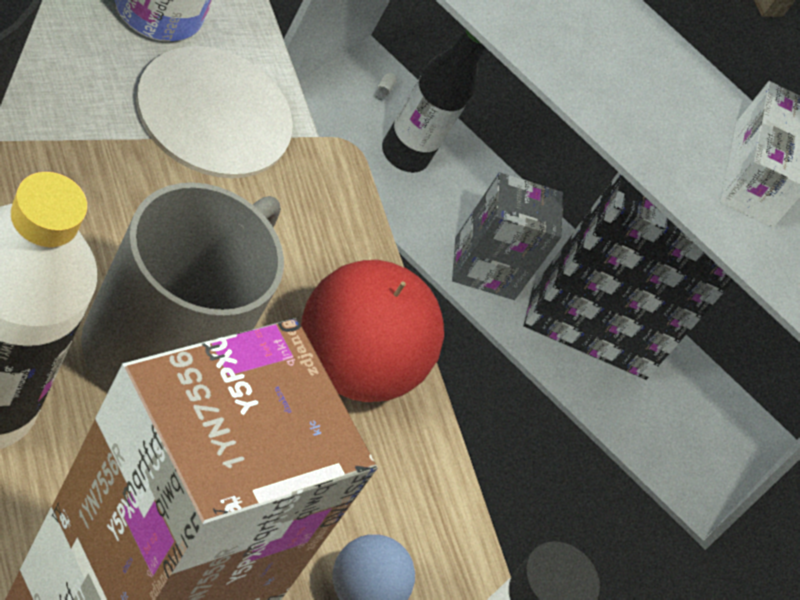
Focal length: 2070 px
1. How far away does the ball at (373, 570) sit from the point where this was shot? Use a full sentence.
The camera sees the ball at (373, 570) at a depth of 0.979 m.
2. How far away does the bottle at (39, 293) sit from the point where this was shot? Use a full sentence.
The camera sees the bottle at (39, 293) at a depth of 0.890 m.
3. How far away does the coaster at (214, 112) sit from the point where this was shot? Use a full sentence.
The camera sees the coaster at (214, 112) at a depth of 1.146 m.
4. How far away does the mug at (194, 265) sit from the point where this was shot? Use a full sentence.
The camera sees the mug at (194, 265) at a depth of 1.046 m.
